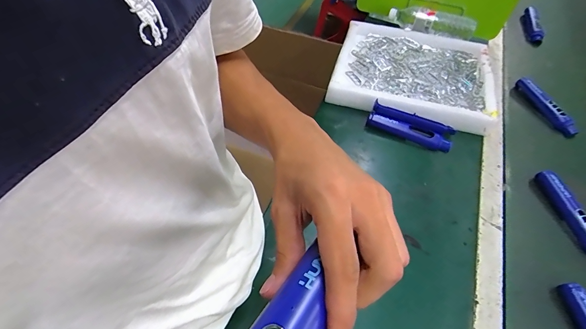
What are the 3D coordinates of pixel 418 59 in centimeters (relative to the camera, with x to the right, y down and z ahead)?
(31.5, -26.4, 75.9)

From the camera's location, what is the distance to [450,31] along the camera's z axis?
0.839m

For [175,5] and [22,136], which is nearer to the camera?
[22,136]

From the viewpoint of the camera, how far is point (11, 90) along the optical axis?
0.128 meters

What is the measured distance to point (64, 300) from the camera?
0.193 m

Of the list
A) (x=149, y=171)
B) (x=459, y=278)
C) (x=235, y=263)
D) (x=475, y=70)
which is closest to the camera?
(x=149, y=171)

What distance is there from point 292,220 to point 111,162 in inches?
4.44

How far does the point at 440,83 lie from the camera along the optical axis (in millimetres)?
702

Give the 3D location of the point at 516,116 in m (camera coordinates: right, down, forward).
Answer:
(0.557, -0.119, 0.758)

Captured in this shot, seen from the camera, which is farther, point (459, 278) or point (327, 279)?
point (459, 278)

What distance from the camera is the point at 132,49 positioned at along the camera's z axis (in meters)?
0.156

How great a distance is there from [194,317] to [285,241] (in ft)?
0.500

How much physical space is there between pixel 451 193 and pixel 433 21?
504mm

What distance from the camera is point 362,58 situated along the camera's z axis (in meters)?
0.742

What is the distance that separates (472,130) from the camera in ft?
2.123

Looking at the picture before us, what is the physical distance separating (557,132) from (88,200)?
0.903 m

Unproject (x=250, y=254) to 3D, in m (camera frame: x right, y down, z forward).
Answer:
(-0.050, 0.105, 0.352)

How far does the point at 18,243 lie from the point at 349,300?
0.568 ft

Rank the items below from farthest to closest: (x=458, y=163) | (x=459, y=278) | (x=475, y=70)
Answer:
(x=475, y=70) → (x=458, y=163) → (x=459, y=278)

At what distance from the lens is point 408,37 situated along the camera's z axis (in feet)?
2.618

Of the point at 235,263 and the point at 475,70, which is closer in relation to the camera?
the point at 235,263

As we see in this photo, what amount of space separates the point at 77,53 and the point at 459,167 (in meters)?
0.633

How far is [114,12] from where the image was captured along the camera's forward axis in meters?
0.145
